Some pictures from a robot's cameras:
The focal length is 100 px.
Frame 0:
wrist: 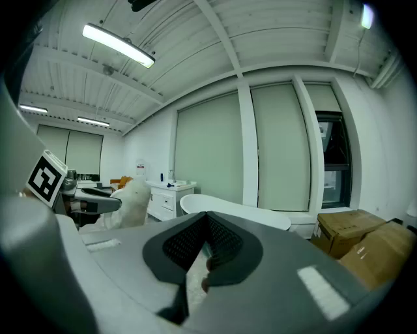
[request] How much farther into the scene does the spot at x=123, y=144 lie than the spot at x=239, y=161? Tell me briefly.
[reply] Just about 7.3 feet.
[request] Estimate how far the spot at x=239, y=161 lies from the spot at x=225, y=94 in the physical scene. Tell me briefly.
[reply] Around 4.2 feet.
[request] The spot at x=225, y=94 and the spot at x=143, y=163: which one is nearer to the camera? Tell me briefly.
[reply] Should be the spot at x=225, y=94.
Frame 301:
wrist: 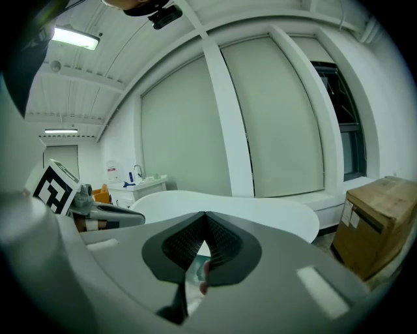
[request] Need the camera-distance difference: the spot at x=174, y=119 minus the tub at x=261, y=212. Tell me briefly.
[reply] Around 1.7 feet deeper.
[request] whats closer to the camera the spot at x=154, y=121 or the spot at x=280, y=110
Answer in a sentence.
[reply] The spot at x=280, y=110 is closest.
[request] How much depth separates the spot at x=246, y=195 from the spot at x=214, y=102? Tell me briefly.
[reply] About 0.5 feet.
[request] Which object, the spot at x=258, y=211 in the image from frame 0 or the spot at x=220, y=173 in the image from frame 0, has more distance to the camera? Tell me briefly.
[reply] the spot at x=220, y=173 in the image from frame 0
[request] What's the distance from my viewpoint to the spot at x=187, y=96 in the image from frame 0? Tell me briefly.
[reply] Roughly 6.1 feet from the viewpoint.
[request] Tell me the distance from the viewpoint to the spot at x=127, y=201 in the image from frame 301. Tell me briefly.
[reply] About 2.7 feet.
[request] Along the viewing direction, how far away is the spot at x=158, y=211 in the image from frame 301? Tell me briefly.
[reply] Close to 2.5 feet.
